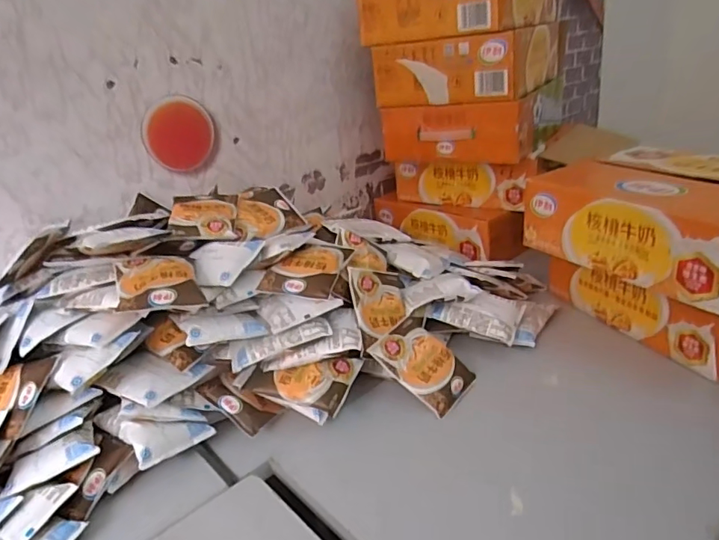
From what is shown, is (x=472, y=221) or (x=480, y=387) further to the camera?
(x=472, y=221)

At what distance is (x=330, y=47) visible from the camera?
3.307 feet

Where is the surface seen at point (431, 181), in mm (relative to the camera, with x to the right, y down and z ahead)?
(153, -187, 1090)

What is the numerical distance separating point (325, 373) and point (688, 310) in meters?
0.479

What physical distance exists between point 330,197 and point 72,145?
50.0cm

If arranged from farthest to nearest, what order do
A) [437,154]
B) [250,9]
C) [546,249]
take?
[437,154]
[250,9]
[546,249]

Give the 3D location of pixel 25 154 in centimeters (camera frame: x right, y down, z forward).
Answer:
(-46.8, -16.2, 72.2)

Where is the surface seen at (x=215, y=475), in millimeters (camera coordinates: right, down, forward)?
(-170, 242, 609)

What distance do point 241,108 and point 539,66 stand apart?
21.65 inches

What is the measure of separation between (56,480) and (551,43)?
42.41 inches

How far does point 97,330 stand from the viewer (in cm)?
63.2

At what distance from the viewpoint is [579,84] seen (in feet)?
5.541

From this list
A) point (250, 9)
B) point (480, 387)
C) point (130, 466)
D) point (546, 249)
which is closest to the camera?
point (130, 466)

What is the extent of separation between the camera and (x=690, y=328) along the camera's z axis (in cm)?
67.2

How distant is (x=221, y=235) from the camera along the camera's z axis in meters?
0.717

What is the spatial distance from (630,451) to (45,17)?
90.8 cm

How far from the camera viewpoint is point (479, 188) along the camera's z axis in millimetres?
1038

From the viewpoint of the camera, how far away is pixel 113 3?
29.24 inches

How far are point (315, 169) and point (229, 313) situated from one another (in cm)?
47.9

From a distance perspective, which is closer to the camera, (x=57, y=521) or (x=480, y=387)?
(x=57, y=521)

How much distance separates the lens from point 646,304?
2.380ft

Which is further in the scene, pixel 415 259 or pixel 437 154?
pixel 437 154

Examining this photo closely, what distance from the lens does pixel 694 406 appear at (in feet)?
1.985
